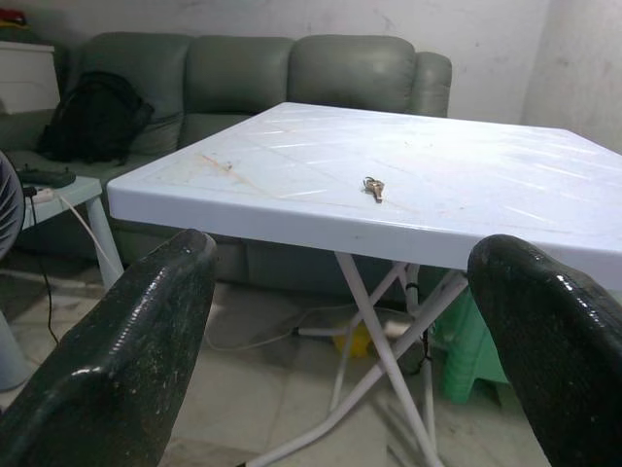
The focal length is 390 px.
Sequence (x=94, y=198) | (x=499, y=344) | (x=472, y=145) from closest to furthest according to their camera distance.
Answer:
1. (x=499, y=344)
2. (x=472, y=145)
3. (x=94, y=198)

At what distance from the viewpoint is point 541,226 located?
421 millimetres

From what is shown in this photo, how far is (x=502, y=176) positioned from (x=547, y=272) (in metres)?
0.57

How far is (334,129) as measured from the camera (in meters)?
0.83

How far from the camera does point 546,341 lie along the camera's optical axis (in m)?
0.07

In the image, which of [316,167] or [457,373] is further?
[457,373]

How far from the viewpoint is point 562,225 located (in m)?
0.43

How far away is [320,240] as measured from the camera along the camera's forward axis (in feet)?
1.42

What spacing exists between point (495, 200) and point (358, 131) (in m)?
0.41

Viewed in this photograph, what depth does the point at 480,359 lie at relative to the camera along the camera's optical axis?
1.00m

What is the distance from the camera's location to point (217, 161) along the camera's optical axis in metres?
0.58

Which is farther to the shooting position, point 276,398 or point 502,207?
point 276,398

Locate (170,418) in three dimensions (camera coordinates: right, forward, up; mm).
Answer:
(-25, 72, -34)

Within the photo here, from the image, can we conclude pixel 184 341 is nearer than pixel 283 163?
Yes

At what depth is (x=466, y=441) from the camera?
95.5 cm

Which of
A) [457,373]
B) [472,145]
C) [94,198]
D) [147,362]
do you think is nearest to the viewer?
[147,362]

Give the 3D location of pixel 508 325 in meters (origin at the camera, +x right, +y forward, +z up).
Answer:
(0.042, 0.083, -0.020)

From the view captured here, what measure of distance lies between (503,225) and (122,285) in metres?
0.42

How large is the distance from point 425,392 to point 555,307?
982mm

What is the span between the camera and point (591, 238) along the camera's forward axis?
0.39 meters

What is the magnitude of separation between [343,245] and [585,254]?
0.23 m

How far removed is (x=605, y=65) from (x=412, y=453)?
47.42 inches

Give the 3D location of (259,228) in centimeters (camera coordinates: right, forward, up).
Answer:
(-5.6, 44.2, 0.2)
